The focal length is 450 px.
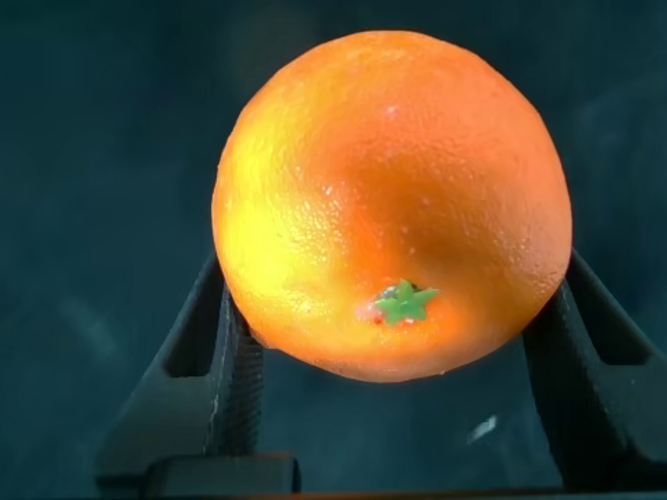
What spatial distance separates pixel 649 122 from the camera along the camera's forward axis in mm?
168

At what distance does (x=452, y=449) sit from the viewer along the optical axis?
19.4 cm

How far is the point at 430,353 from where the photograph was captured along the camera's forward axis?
0.249 feet

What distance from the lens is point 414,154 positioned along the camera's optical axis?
63 millimetres

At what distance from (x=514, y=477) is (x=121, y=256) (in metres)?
0.198

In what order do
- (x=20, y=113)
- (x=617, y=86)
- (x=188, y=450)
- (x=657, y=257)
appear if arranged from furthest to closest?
(x=657, y=257) → (x=617, y=86) → (x=20, y=113) → (x=188, y=450)

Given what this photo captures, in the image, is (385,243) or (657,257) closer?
(385,243)

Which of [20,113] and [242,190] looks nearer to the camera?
[242,190]

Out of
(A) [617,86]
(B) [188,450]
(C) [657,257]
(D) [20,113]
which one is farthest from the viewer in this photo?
(C) [657,257]

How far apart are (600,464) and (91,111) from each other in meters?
0.136

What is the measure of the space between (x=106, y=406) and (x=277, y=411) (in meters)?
0.057

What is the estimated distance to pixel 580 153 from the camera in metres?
0.165

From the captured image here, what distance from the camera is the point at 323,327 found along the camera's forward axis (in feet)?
0.239

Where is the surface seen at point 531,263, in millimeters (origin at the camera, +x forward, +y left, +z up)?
(72, -32, -2)

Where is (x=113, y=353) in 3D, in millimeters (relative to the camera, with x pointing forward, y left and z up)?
(142, 69, -32)

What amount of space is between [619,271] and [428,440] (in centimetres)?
10.9

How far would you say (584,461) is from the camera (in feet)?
0.226

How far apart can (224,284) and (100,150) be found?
0.063 metres

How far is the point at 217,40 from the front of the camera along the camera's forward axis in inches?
4.83

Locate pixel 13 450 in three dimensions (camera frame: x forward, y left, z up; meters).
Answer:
(0.145, 0.102, -0.064)

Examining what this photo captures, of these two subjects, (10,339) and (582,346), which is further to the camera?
(10,339)

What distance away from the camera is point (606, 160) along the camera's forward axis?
0.168 m

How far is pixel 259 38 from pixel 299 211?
0.081m
